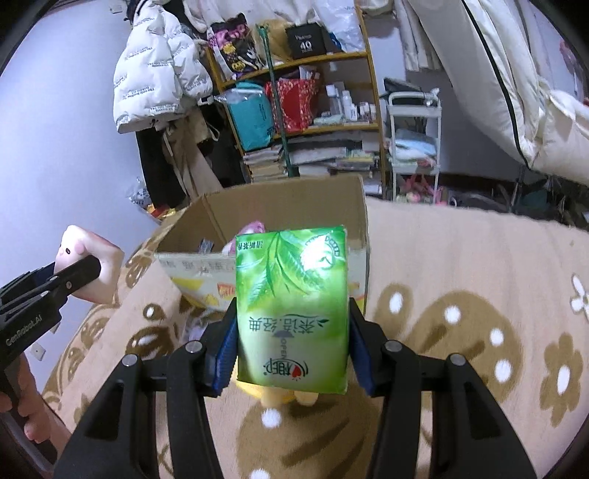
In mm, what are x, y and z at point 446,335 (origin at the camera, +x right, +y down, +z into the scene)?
(171, 102, 198)

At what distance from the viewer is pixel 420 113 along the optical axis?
58.8 centimetres

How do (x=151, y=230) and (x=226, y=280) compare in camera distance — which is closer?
(x=226, y=280)

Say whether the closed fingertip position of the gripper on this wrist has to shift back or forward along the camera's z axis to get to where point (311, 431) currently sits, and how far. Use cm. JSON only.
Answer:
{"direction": "forward", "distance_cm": 3.6}

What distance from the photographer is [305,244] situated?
0.096 meters

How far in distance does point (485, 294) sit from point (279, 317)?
28.3 cm

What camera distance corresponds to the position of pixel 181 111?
2.571 ft

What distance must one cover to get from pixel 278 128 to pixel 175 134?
0.503m

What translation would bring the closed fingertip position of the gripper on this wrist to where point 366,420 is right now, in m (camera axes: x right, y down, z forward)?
(0.069, 0.132, 0.032)

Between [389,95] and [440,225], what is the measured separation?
1.796ft

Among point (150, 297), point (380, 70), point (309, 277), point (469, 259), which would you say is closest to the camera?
point (309, 277)

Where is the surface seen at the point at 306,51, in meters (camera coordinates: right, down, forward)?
(0.053, -0.779, 0.670)

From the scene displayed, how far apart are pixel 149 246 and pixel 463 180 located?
59.08 inches

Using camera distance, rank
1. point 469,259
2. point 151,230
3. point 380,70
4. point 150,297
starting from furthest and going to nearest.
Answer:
point 151,230, point 380,70, point 150,297, point 469,259

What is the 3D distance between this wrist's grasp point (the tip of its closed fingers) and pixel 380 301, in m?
0.169

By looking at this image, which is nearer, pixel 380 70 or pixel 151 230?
pixel 380 70

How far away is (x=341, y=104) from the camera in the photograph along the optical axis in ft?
2.861

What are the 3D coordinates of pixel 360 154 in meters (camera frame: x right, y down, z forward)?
(0.310, -0.414, 0.962)

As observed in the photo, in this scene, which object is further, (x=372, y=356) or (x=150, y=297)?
(x=150, y=297)

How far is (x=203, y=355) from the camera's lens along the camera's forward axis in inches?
2.87

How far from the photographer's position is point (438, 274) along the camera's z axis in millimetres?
259

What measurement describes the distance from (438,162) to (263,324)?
0.875 metres

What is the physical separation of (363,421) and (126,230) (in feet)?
4.466

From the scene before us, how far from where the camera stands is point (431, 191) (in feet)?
3.295

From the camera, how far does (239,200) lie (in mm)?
334

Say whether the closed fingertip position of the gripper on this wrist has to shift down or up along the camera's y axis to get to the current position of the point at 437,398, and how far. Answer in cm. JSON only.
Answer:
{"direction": "down", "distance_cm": 2.0}

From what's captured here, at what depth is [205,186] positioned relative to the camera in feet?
3.688
